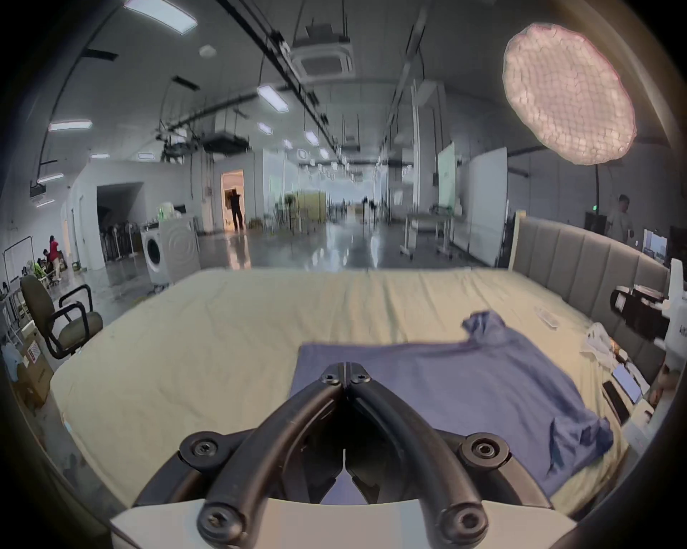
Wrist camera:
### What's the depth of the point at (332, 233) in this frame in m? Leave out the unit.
5.29

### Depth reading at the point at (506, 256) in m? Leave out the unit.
2.26

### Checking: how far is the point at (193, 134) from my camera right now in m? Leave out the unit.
4.60

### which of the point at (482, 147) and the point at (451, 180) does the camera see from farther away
point at (482, 147)

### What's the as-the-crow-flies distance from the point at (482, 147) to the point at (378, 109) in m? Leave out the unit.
4.02

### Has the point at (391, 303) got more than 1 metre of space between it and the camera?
No

